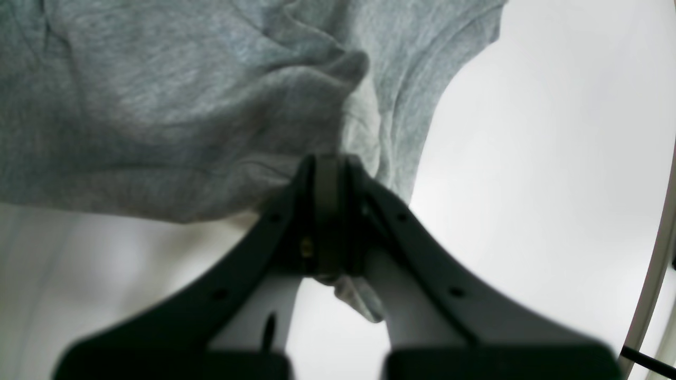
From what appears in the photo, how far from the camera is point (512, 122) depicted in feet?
0.735

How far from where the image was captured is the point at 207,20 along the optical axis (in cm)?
12.5

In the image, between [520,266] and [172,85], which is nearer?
[172,85]

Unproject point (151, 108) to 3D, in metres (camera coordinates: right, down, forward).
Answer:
(-0.077, -0.034, 0.118)

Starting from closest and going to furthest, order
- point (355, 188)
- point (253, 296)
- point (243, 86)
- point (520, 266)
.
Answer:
point (253, 296)
point (355, 188)
point (243, 86)
point (520, 266)

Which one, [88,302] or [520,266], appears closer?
[88,302]

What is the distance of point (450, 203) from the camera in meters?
0.214

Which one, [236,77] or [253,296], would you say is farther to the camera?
[236,77]

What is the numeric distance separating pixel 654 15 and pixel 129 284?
1.572 feet

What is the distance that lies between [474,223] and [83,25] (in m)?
0.251

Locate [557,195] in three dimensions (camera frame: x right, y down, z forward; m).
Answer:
(0.192, 0.004, 0.254)

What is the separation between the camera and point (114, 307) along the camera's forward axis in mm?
150

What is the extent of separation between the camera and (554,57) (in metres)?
0.230

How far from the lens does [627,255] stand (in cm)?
30.6

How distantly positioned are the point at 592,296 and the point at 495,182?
0.627 ft

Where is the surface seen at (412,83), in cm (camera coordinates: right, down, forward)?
(4.2, -6.1, 16.4)

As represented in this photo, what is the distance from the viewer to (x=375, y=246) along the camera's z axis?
0.283 ft

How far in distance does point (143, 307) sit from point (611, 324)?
445 mm

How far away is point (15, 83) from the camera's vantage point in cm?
11.0

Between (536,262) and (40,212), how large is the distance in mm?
342

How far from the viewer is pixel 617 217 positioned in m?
0.290

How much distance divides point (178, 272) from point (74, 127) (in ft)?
0.275

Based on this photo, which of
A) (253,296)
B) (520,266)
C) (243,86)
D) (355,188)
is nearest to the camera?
(253,296)
